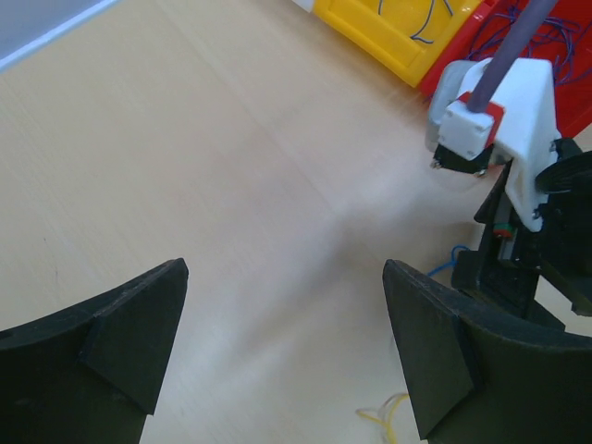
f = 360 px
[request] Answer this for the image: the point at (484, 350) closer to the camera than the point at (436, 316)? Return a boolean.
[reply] True
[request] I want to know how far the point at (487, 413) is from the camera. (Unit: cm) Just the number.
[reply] 7.2
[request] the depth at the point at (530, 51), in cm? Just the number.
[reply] 34.1
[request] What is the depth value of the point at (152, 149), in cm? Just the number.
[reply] 31.9
